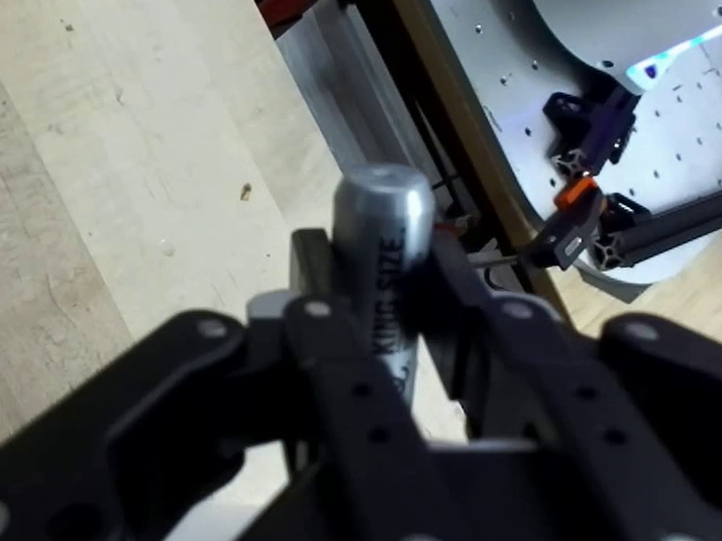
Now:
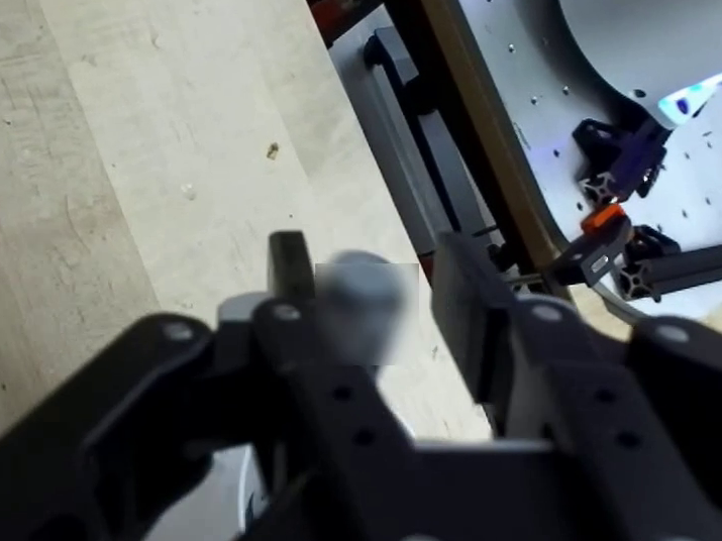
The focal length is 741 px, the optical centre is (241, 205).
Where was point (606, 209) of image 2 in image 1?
[578, 183]
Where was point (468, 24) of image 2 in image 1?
[433, 10]
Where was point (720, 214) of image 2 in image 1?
[691, 169]
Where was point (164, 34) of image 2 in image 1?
[128, 89]
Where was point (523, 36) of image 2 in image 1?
[490, 14]
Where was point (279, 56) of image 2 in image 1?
[245, 91]
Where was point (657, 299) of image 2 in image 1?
[631, 266]
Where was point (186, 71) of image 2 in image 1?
[153, 123]
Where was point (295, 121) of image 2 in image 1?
[265, 157]
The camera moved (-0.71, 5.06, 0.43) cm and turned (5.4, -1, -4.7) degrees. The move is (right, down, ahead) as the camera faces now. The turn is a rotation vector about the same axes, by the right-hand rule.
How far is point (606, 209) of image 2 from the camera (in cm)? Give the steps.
Same point in image 1: (578, 183)
Lens distortion: small
Corrected for the turn = (578, 183) rotated by (-5.4, 1, 4.7) degrees = (593, 282)
Shift in y = 282 - 209 = 73 px
Pixels from centre = 282 - 205 = 77 px
Depth = (focal length * move down - pixels from centre * move ahead) / shift = (741 * 5.06 - 77 * 0.43) / 73 = (3749.46 - 33.11) / 73 = 3716.35 / 73 = 50.9 cm
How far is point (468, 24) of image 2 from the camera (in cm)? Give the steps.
Same point in image 1: (433, 10)
Lens distortion: small
Corrected for the turn = (433, 10) rotated by (-5.4, 1, 4.7) degrees = (455, 99)
Shift in y = 99 - 24 = 75 px
Pixels from centre = 99 - 205 = -106 px
Depth = (focal length * move down - pixels from centre * move ahead) / shift = (741 * 5.06 - (-106) * 0.43) / 75 = (3749.46 - (-45.58)) / 75 = 3795.04 / 75 = 50.6 cm
